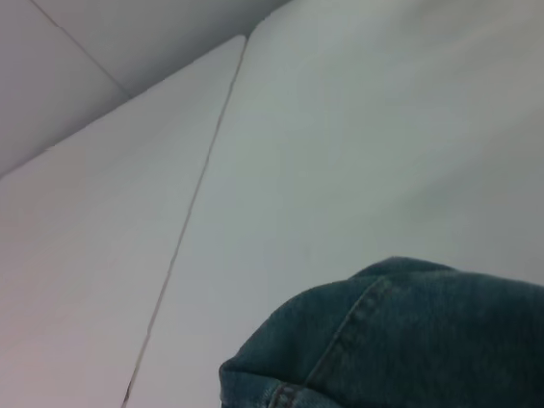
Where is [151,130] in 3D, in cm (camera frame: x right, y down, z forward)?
(-14.7, -9.0, 71.5)

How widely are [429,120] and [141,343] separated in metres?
0.259

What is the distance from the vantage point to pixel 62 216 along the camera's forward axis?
73.2cm

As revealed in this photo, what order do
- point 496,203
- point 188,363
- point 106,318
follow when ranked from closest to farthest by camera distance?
1. point 496,203
2. point 188,363
3. point 106,318

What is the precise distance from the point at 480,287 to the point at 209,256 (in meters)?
0.245

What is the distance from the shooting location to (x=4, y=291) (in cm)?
70.3

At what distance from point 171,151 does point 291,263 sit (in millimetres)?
295

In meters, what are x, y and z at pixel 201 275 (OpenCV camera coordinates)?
(-0.053, 0.054, 0.439)

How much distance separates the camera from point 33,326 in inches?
22.94

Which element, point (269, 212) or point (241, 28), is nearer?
point (269, 212)

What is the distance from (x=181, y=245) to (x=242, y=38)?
1.056ft

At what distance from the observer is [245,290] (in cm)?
39.3

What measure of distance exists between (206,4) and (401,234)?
20.28 inches

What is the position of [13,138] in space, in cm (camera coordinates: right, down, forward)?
(-42.0, -10.8, 95.7)

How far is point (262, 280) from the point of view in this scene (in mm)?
387

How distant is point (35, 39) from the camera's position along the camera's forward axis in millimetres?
816

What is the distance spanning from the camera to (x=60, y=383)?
47.9cm

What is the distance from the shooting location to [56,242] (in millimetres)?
688

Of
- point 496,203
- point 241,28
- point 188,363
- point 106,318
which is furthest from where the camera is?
point 241,28

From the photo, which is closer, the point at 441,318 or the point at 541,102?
the point at 441,318

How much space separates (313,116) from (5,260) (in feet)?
1.656

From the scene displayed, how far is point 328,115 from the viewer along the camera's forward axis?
0.462 m

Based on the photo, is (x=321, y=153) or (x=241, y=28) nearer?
(x=321, y=153)
